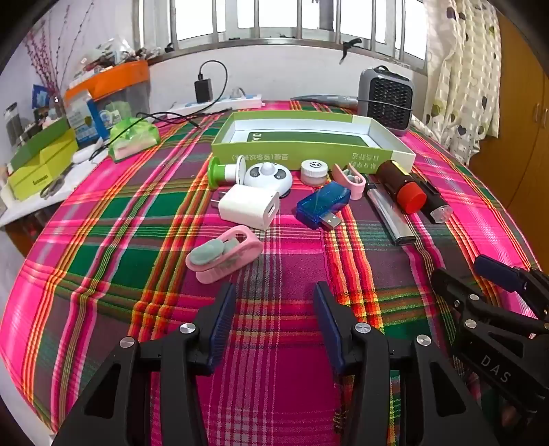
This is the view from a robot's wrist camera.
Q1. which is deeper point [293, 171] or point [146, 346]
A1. I'd go with point [293, 171].

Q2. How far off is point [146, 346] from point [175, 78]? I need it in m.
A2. Approximately 0.782 metres.

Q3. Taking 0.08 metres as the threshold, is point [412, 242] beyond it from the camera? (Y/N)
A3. Y

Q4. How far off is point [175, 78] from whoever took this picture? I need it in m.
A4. Around 0.519 metres.

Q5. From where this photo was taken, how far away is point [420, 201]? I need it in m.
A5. About 0.164 metres.

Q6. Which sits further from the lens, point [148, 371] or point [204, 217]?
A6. Point [204, 217] sits farther back.

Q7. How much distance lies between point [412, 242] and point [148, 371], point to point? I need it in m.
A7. It comes to 0.192 metres.

